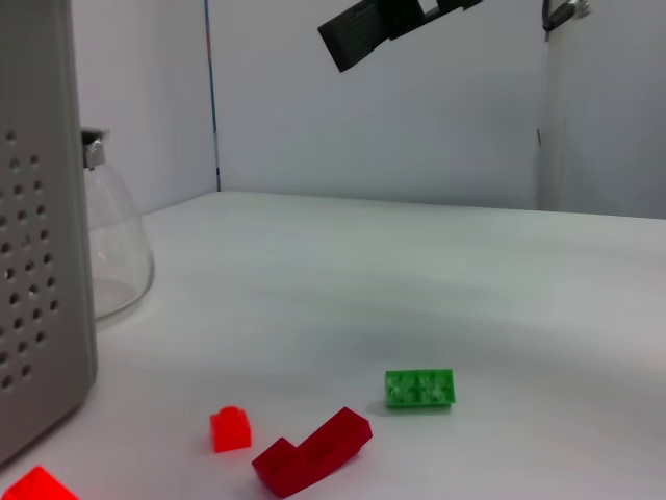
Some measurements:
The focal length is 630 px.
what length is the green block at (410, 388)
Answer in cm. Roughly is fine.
3
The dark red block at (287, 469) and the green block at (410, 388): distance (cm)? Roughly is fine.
8
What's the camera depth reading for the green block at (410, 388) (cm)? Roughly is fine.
30
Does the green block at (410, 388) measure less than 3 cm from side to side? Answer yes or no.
yes
